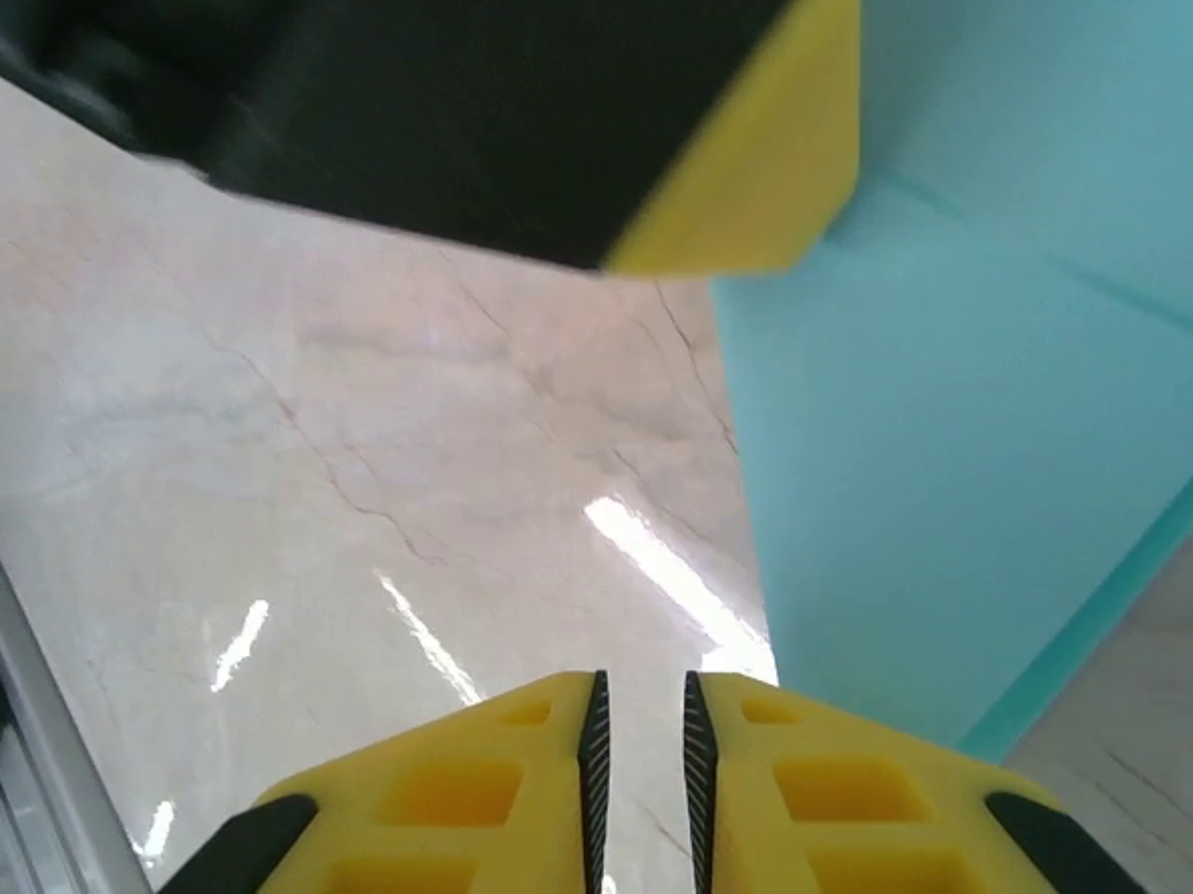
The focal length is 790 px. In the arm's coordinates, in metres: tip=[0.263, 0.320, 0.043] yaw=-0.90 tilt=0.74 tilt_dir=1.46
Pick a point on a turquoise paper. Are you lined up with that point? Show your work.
Turquoise paper: at (1012, 379)
Going straight down, the gripper lands at: (759, 651)
Error right in the picture ≈ 0.036 m
Error up in the picture ≈ 0.039 m
Picture right, in the arm's axes = (cos(yaw), sin(yaw)) = (cos(-0.90), sin(-0.90)) = (0.622, -0.783)
Picture up, in the arm's axes = (-sin(yaw), cos(yaw)) = (0.783, 0.622)
Move = error right × picture right + error up × picture up = 0.036 × (0.622, -0.783) + 0.039 × (0.783, 0.622) = (0.053, -0.004) m
Goal = tip + move = (0.263, 0.320) + (0.053, -0.004) = (0.316, 0.316) m
Length of the move = √(0.053² + (-0.004)²) = 0.053 m
Lined up (within 0.02 m)? 0.053 ≥ 0.02, so no
